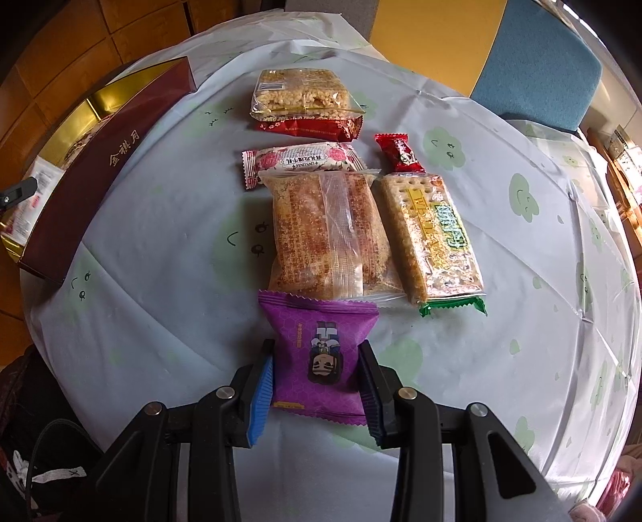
Does the rice-crisp pack @ 301,96 lie beyond 10 centimeters of the camera? yes
Is the pink-white bar @ 301,160 nearer to the camera than the purple snack packet @ 321,353, or the other way round? the purple snack packet
I'd like to know how much farther pixel 329,156 is than pixel 291,282 from where the camera is. (Unit: centimeters) 3.1 centimeters
farther from camera: the green cracker pack @ 433,237 than the small red candy @ 399,154? no
